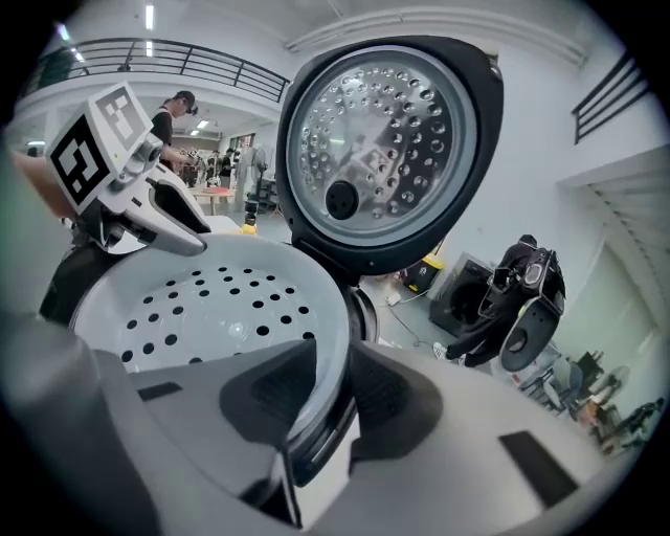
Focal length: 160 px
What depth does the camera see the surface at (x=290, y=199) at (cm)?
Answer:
21.2 cm
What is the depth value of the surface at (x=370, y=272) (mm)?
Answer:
167 mm
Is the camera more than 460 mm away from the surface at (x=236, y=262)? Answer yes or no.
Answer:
No
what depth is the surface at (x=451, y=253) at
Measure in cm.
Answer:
198.7 cm
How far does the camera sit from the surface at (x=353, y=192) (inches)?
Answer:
6.4 in
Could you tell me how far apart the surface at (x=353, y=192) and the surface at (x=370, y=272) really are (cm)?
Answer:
9.0 cm
